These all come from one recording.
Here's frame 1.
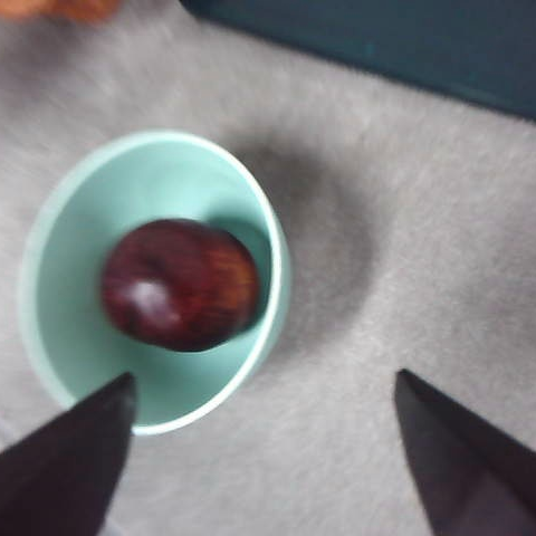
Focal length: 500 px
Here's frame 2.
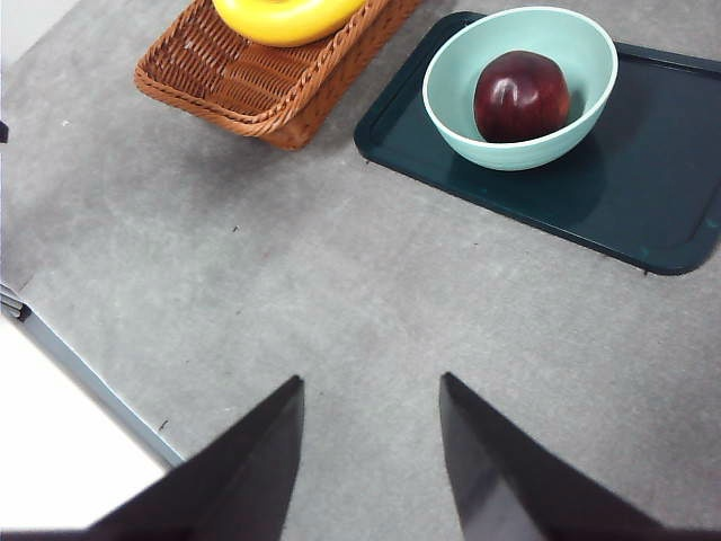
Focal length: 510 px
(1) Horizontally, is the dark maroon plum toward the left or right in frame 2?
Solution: Right.
